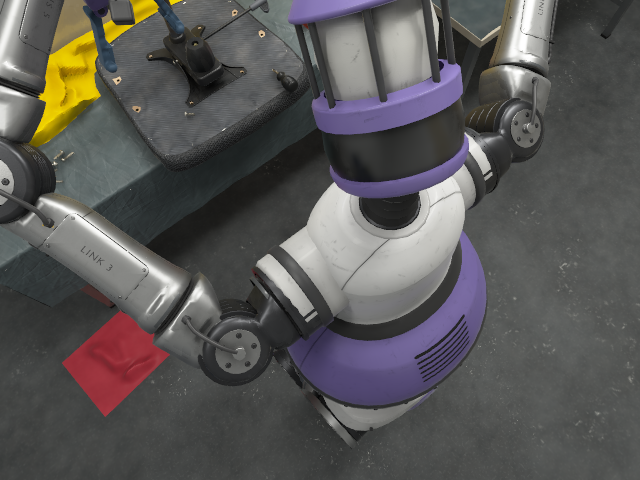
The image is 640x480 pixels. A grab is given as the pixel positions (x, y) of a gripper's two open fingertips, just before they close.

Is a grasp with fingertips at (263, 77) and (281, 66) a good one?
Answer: No

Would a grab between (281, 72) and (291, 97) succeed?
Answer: Yes

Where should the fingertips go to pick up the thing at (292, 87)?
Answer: [[276, 87], [300, 83]]

